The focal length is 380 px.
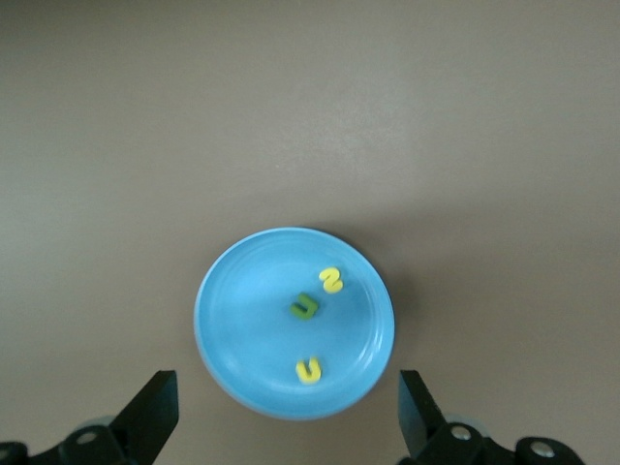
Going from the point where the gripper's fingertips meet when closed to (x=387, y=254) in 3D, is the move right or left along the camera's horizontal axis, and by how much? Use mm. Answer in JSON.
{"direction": "right", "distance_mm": 85}

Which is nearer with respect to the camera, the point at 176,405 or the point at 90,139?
the point at 176,405

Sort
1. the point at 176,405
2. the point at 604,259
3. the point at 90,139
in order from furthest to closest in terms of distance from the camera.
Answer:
the point at 90,139 > the point at 604,259 > the point at 176,405

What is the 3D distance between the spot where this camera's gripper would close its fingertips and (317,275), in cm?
21.4

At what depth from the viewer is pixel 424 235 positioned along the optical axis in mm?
367

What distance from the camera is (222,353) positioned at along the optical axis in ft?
1.27

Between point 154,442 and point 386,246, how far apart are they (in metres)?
0.28

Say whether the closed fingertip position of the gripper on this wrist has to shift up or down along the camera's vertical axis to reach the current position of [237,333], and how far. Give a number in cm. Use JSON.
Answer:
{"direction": "down", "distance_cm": 3.9}

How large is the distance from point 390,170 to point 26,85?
378 millimetres

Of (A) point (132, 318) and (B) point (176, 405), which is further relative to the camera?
(A) point (132, 318)

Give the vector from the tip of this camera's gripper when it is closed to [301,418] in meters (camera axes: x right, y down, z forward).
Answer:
(-0.001, 0.122, 0.216)

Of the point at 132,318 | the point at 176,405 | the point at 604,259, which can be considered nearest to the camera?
the point at 176,405

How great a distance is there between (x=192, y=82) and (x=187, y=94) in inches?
0.47

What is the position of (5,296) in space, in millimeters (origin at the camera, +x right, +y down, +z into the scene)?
(-347, 68, 419)

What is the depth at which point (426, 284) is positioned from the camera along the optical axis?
374mm

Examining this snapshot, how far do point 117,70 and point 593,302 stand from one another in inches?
20.45

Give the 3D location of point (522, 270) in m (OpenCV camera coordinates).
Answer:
(0.204, 0.033, 0.363)

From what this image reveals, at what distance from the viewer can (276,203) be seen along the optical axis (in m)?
0.38

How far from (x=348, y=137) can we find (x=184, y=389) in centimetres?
32.5

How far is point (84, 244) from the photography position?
0.40 metres

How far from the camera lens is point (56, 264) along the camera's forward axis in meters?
0.41

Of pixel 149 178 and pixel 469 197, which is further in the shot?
pixel 149 178

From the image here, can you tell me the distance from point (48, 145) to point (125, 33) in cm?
14.1

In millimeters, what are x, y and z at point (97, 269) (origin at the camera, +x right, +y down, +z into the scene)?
(-234, 36, 404)

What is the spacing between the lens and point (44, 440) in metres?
0.44

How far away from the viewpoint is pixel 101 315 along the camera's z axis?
412 mm

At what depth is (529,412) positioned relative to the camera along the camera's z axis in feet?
1.26
